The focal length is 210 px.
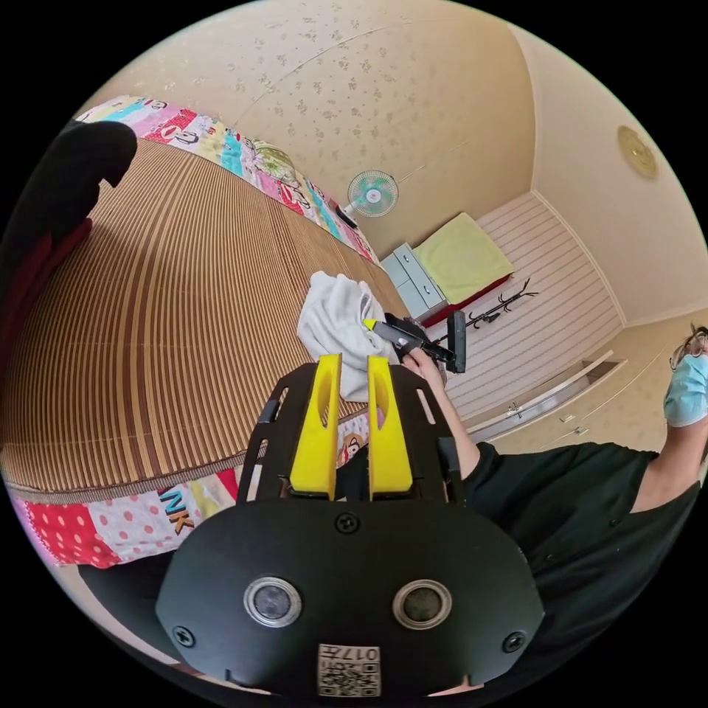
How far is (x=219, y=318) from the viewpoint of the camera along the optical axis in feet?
0.936

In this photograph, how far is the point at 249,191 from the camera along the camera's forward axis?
542 millimetres

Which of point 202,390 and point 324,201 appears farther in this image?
point 324,201

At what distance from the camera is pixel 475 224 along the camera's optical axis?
210.0 cm

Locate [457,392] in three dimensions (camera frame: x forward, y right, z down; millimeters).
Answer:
(2679, 1409, 430)

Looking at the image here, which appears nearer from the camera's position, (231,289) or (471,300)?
(231,289)

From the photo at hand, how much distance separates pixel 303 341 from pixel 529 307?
3.015m

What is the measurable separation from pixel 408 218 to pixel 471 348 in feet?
5.977

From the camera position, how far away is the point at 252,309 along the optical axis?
0.351m

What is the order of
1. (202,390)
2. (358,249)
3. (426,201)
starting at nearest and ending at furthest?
(202,390)
(358,249)
(426,201)

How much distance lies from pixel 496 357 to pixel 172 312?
303.9cm

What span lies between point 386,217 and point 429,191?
58.3 centimetres

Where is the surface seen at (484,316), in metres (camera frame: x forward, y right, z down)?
(2.318, 1.634, -0.569)

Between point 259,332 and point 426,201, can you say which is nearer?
point 259,332

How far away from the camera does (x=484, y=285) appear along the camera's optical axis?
7.066ft

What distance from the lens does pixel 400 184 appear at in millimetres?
1570

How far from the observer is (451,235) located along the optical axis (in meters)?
2.260

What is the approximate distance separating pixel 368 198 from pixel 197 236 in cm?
151.4

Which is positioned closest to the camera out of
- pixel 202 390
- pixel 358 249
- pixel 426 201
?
pixel 202 390

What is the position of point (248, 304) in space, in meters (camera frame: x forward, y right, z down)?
(0.347, -0.199, -0.106)

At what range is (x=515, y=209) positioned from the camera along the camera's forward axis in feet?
6.683

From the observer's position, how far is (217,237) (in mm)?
346

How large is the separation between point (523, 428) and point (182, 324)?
2.273m
